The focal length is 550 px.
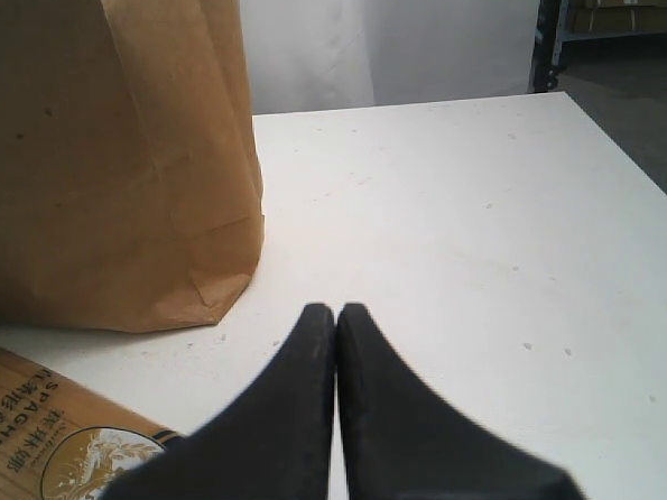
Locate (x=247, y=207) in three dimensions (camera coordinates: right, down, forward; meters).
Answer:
(-0.061, -0.030, 0.386)

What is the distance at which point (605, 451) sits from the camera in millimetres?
294

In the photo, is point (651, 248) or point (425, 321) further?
point (651, 248)

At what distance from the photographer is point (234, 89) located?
34.8 centimetres

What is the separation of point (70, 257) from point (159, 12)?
0.510ft

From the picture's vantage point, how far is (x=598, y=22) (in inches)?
103.01

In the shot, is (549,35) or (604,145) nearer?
(604,145)

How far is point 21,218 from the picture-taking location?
1.015 feet

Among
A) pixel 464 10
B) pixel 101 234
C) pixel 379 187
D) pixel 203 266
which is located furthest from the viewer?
pixel 464 10

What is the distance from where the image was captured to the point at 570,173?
51.9 centimetres

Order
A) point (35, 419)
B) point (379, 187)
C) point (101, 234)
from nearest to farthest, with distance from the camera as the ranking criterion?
point (35, 419)
point (101, 234)
point (379, 187)

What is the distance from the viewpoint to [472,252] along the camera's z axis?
43.2 cm

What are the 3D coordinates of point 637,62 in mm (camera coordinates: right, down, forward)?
(1421, -880, 2584)

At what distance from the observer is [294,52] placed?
2.297 feet

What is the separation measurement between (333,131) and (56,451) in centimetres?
44.0

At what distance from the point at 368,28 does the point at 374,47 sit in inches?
1.06

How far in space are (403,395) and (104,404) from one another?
0.899ft

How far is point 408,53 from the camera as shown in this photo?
0.762 meters

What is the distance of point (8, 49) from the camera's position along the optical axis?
25.3cm

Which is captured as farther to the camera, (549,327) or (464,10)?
(464,10)

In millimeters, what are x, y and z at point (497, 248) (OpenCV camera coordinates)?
(128, -2, 434)

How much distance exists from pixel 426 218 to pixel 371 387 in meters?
0.401
